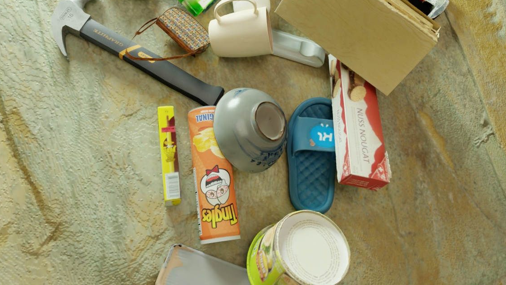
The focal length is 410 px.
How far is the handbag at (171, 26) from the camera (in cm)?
67.3
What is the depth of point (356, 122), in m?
0.700
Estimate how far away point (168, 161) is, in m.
0.642
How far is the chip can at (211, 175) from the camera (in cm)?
66.1
